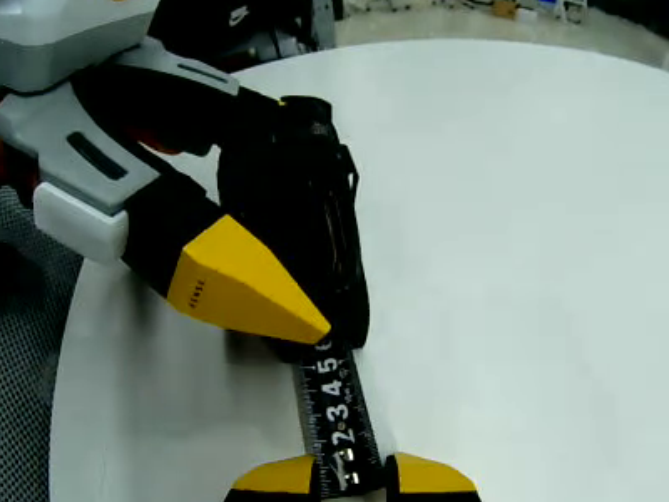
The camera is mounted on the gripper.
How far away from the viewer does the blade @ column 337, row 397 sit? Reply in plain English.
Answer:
Measured from the camera, the blade @ column 337, row 397 is 11.6 cm away.
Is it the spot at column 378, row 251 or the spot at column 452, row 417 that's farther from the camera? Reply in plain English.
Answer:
Ranking the spot at column 378, row 251 and the spot at column 452, row 417 by depth, the farther comes out as the spot at column 378, row 251.
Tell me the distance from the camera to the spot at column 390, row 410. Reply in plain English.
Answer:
The spot at column 390, row 410 is at a depth of 13.1 cm.
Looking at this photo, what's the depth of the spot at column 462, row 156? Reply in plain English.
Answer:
The range from the camera to the spot at column 462, row 156 is 23.1 cm.
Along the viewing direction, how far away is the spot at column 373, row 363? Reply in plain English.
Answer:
The spot at column 373, row 363 sits 14.5 cm from the camera.
